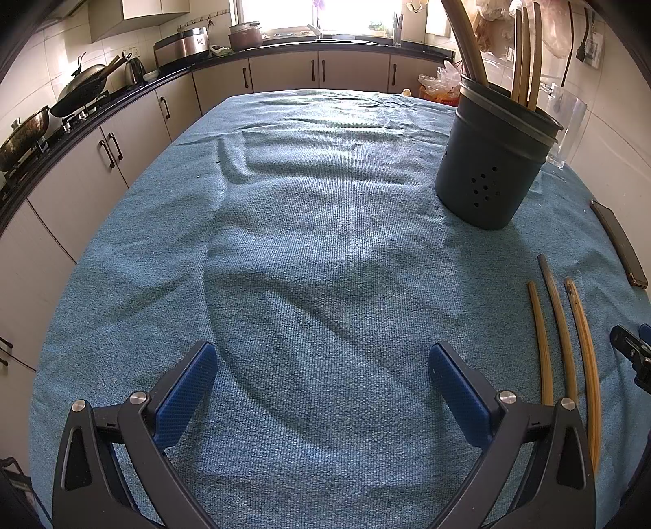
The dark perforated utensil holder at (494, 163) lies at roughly 12.1 cm from the camera.
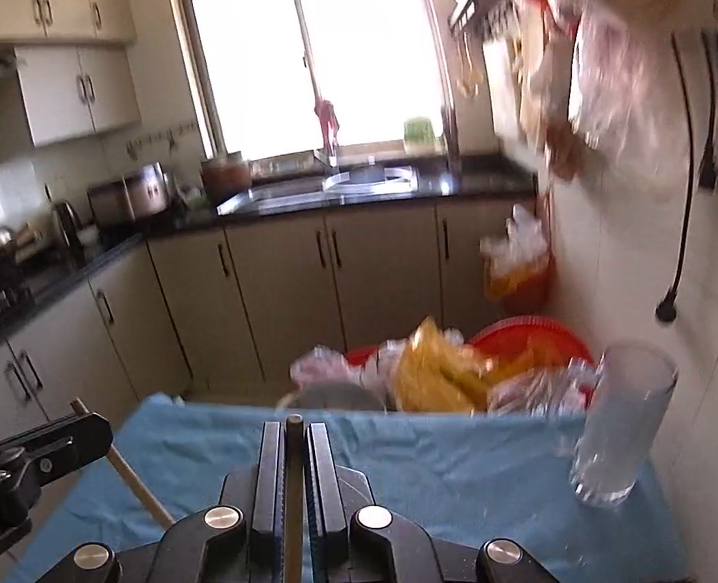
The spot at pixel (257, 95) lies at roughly 183.4 cm from the camera.
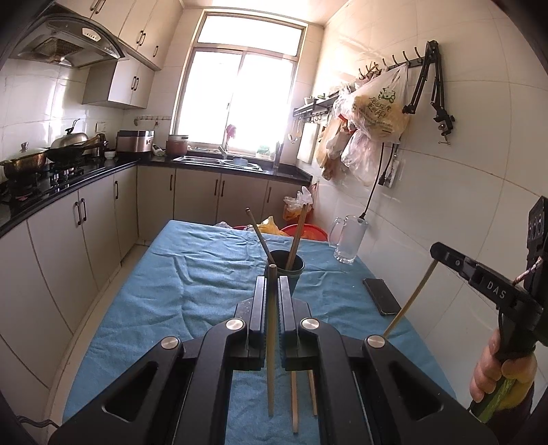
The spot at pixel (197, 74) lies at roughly 168.5 cm from the camera.
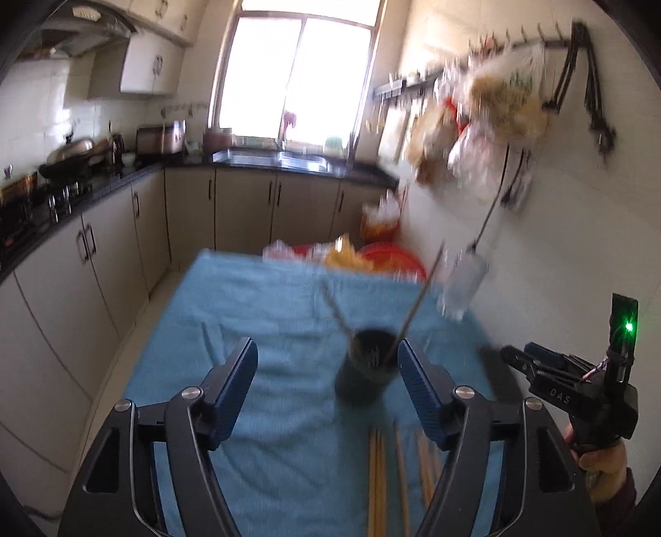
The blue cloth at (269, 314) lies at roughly 46.0 cm from the camera.
